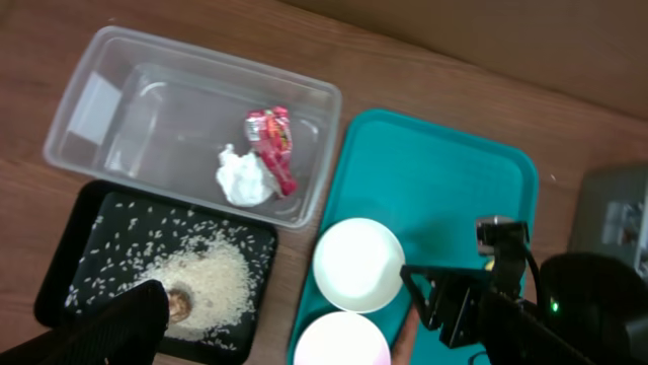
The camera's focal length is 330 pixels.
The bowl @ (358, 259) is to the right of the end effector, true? Yes.
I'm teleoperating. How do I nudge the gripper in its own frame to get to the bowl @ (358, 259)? Right 1.8 inches, down 8.8 inches, forward 11.5 inches.
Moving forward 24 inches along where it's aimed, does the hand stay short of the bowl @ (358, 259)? No.
